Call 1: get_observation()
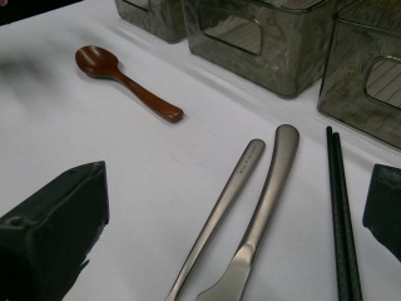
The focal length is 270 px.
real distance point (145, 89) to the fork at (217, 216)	155 millimetres
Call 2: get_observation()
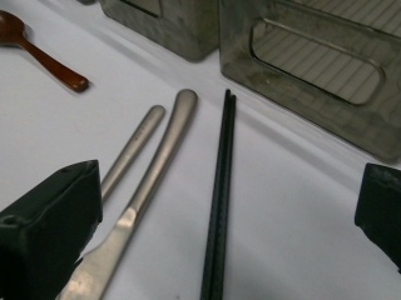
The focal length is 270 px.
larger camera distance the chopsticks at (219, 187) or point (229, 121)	point (229, 121)
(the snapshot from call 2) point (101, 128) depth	208 millimetres
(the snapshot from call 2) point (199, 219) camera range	159 millimetres
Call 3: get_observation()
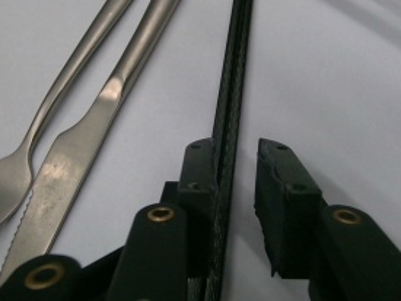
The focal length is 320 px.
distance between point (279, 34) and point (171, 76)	54 millimetres
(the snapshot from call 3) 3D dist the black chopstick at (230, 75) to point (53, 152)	85 millimetres
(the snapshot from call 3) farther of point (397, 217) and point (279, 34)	point (279, 34)
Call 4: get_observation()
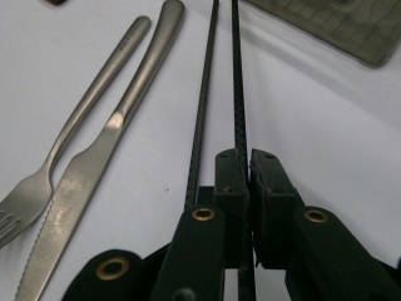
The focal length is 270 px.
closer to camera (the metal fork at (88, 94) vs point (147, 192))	point (147, 192)
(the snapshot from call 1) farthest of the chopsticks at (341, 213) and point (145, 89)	point (145, 89)
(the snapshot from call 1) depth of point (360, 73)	178 millimetres
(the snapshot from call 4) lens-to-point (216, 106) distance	165 millimetres
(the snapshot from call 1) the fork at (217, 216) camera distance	169 millimetres
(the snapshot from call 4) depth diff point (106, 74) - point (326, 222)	120 millimetres
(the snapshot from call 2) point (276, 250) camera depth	145 millimetres
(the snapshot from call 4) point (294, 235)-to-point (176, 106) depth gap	105 millimetres
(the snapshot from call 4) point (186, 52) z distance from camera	187 millimetres
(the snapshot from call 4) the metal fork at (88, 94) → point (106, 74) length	18 millimetres
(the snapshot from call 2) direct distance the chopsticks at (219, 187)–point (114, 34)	209 millimetres
